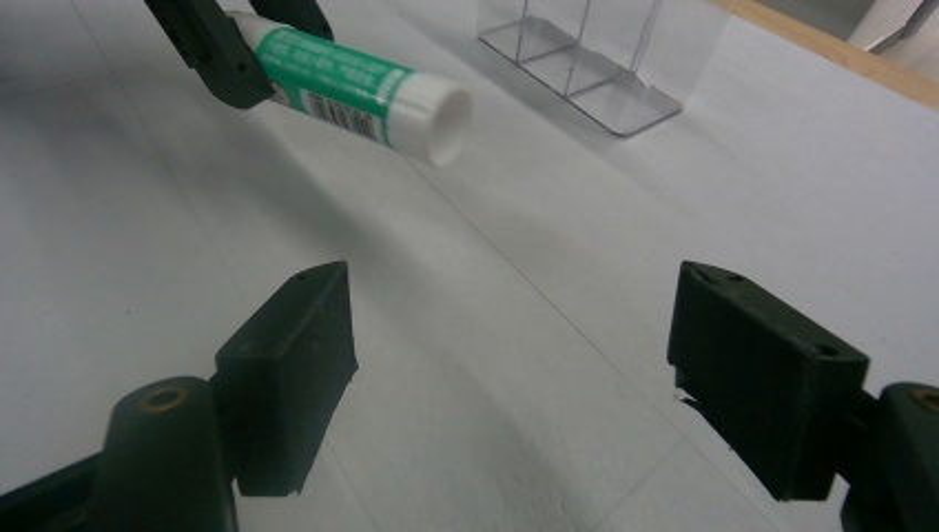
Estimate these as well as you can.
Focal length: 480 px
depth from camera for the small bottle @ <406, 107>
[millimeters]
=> 139 millimeters.
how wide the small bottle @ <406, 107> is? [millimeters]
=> 23 millimeters.
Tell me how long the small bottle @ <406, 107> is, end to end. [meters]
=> 0.070 meters.
